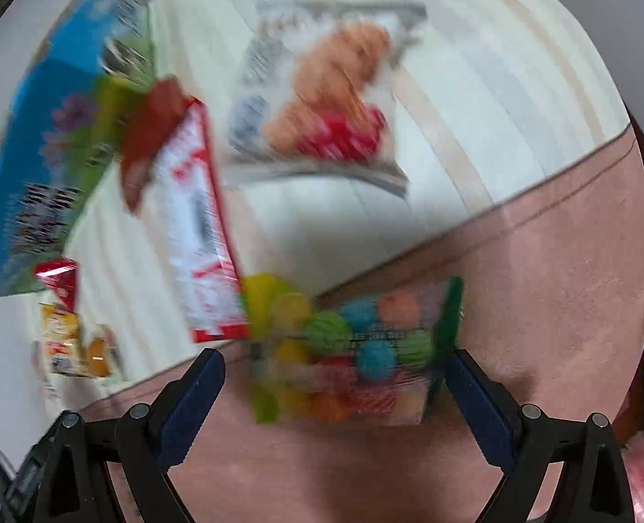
Question: please estimate depth for the point at (209,339)
Use cm.
Answer: about 14.3 centimetres

Question: Where in the image can you see a white-and-red pack?
Answer: (195,236)

